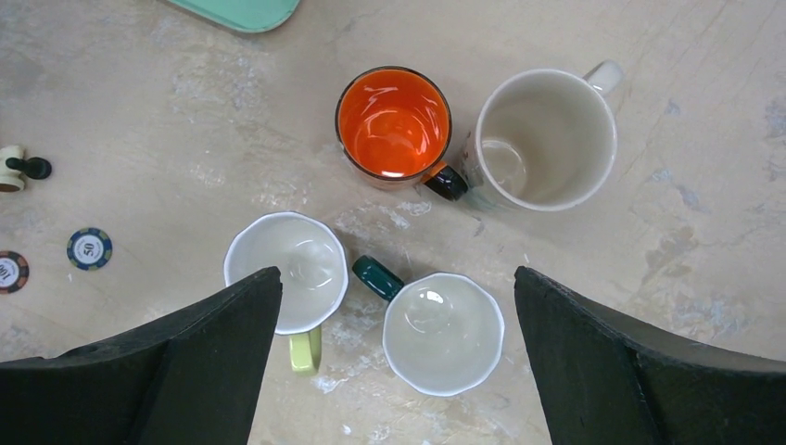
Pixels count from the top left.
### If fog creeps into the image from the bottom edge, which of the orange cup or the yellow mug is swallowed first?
the yellow mug

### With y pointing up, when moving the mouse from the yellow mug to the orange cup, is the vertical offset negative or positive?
positive

